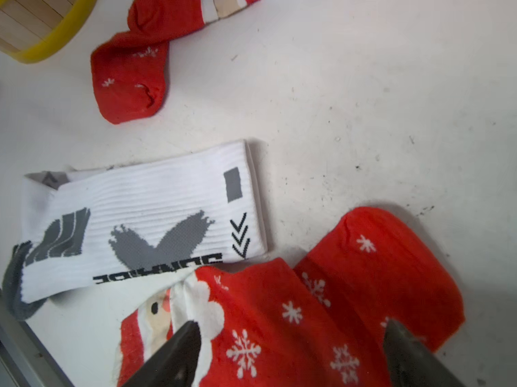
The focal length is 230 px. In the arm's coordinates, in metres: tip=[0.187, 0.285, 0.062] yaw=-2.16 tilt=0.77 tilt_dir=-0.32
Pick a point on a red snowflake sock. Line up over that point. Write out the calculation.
Red snowflake sock: at (372, 268)
Spot straight below the gripper: (303, 319)
Gap right in the image ≈ 0.037 m
Gap up in the image ≈ 0.025 m
Image right, in the arm's axes = (cos(yaw), sin(yaw)) = (cos(-2.16), sin(-2.16)) = (-0.556, -0.831)
Image up, in the arm's axes = (-sin(yaw), cos(yaw)) = (0.831, -0.556)
Move = gap right × image right + gap up × image up = 0.037 × (-0.556, -0.831) + 0.025 × (0.831, -0.556) = (0.000, -0.045) m
Target = tip + move = (0.187, 0.285) + (0.000, -0.045) = (0.187, 0.240) m
Distance to move = √(0.000² + (-0.045)²) = 0.045 m
Lined up already (within 0.02 m)? 0.045 ≥ 0.02, so no
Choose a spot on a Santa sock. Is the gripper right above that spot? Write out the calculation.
Santa sock: at (128, 61)
Spot straight below the gripper: (303, 319)
Gap right in the image ≈ -0.182 m
Gap up in the image ≈ 0.211 m
Image right, in the arm's axes = (cos(yaw), sin(yaw)) = (cos(-2.16), sin(-2.16)) = (-0.556, -0.831)
Image up, in the arm's axes = (-sin(yaw), cos(yaw)) = (0.831, -0.556)
Move = gap right × image right + gap up × image up = -0.182 × (-0.556, -0.831) + 0.211 × (0.831, -0.556) = (0.277, 0.034) m
Target = tip + move = (0.187, 0.285) + (0.277, 0.034) = (0.464, 0.319) m
Distance to move = √(0.277² + 0.034²) = 0.279 m
Lined up (within 0.02 m)? 0.279 ≥ 0.02, so no
